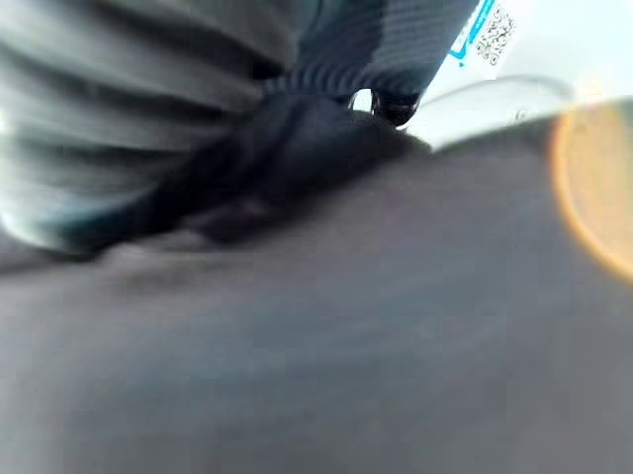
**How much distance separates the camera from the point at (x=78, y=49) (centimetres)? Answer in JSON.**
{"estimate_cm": 7.0}

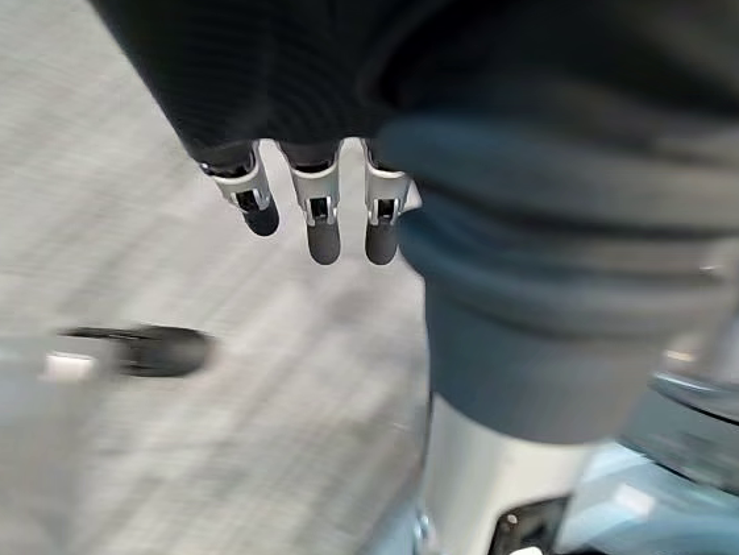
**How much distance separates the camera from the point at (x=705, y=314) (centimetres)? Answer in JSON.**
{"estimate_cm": 6.5}

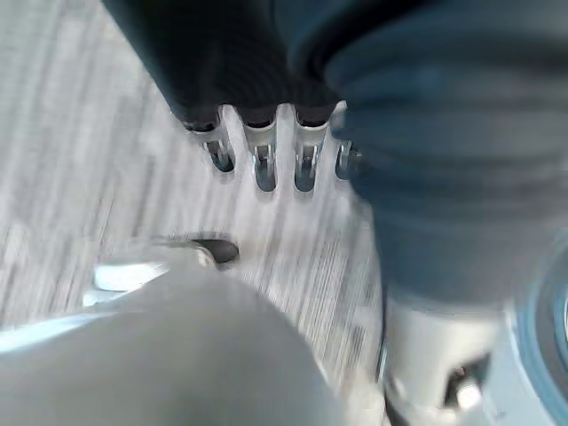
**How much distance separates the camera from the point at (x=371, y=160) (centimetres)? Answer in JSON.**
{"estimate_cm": 8.5}

